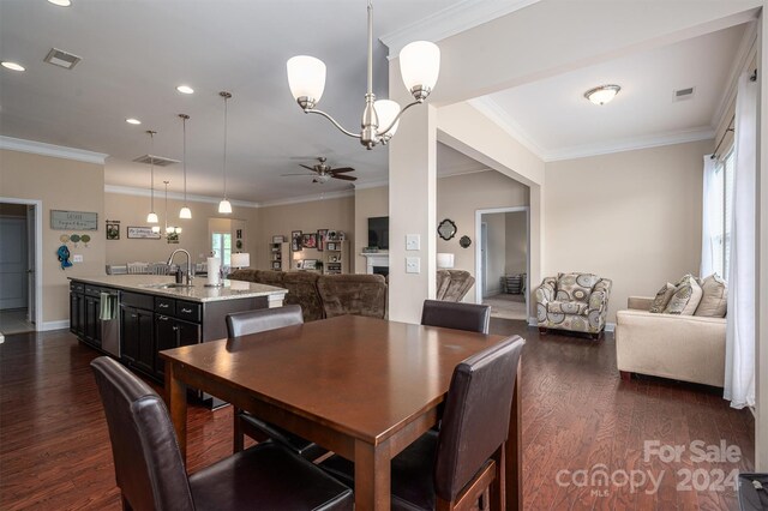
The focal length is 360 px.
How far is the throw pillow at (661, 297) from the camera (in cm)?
374.2
